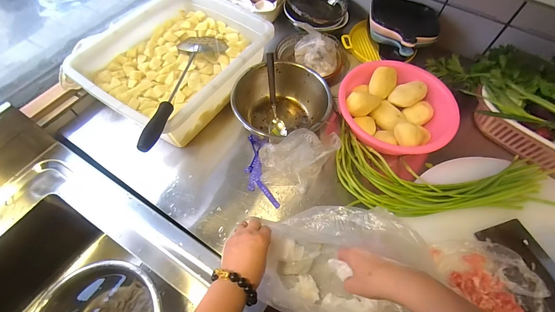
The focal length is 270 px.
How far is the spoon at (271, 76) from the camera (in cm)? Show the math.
Edge pixels: (272, 52), (279, 133)
Physical size across the view: about 18.8 cm
Size in pixels = sqrt((279 - 272)^2 + (133 - 52)^2) = 81 px
Distance from the camera = focal length * physical size / size in pixels = 270 * 18.8 / 81 = 62.7 cm
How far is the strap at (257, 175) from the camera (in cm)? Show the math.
Edge pixels: (256, 136), (275, 208)
Physical size across the view: about 15.9 cm
Size in pixels = sqrt((275 - 256)^2 + (208 - 136)^2) = 74 px
Distance from the camera = focal length * physical size / size in pixels = 270 * 15.9 / 74 = 58.0 cm
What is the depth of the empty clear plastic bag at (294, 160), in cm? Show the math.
Edge pixels: (260, 149), (338, 148)
Physical size across the view: about 15.1 cm
Size in pixels = sqrt((338 - 260)^2 + (149 - 148)^2) = 78 px
Distance from the camera = focal length * physical size / size in pixels = 270 * 15.1 / 78 = 52.3 cm
